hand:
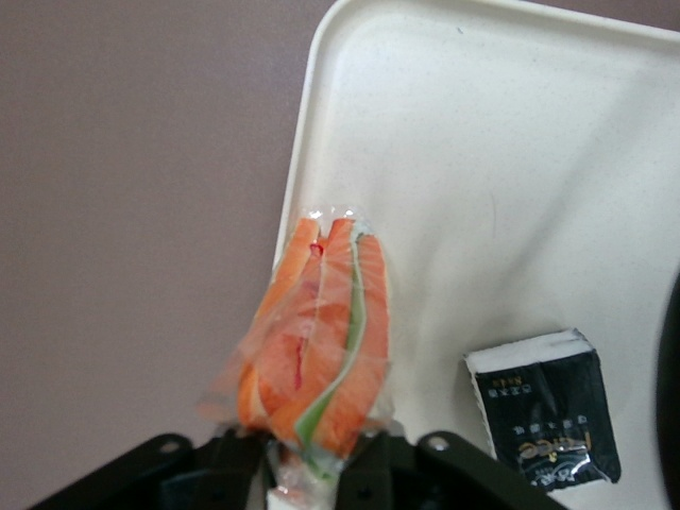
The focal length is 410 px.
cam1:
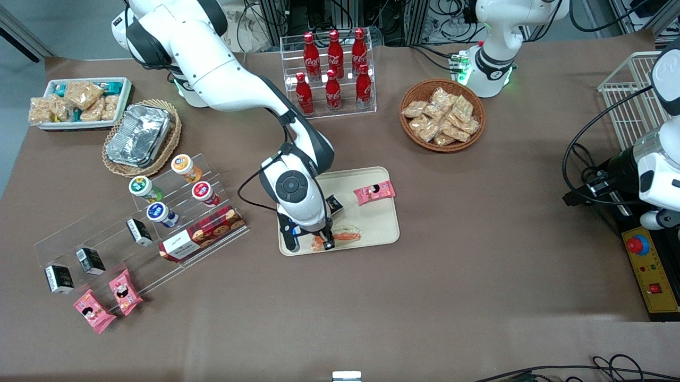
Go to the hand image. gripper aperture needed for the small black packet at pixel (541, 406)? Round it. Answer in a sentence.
The span of the small black packet at pixel (541, 406) from edge to edge is 5 centimeters.

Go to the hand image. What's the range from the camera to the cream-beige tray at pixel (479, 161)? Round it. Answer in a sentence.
By my estimate, the cream-beige tray at pixel (479, 161) is 18 centimeters from the camera.

